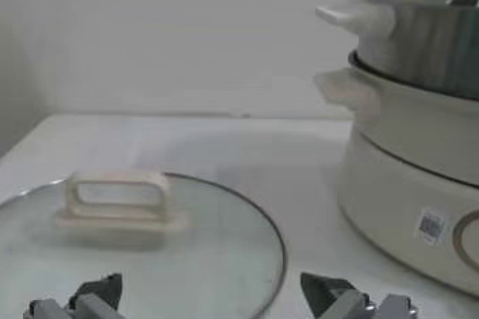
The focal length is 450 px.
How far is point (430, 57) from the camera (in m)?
0.29
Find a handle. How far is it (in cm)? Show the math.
Position in the image: (367, 18)
Edge pixels: (316, 10), (393, 25)
Size in pixels = √((393 - 316)² + (25 - 10)²) = 78 px
True size ≈ 6.2 cm
Distance = focal length × true size / size in pixels = 450 × 6.2 / 78 = 35.8 cm
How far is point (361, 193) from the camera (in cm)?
38.7
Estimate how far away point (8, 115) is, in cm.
74.0
